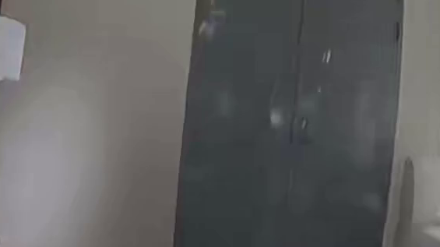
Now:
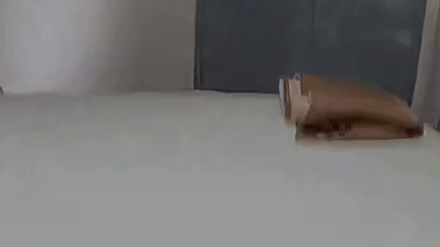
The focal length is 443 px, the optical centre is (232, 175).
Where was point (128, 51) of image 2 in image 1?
[113, 203]
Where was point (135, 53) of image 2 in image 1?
[119, 206]
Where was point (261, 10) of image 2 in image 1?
[239, 174]
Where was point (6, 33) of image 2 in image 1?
[1, 171]
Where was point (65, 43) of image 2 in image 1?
[55, 189]
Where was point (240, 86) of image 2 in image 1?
out of view
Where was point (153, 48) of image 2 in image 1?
[137, 203]
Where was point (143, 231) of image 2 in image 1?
out of view
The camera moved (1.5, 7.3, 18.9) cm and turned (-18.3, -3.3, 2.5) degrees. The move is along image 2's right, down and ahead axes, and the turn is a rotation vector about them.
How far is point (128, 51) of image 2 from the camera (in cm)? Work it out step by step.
Same point in image 1: (113, 203)
Lens distortion: too large to triangulate
Depth by eye ≈ 262.2 cm
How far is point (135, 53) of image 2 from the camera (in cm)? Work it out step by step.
Same point in image 1: (119, 206)
Lens distortion: too large to triangulate
Depth by eye ≈ 262.9 cm
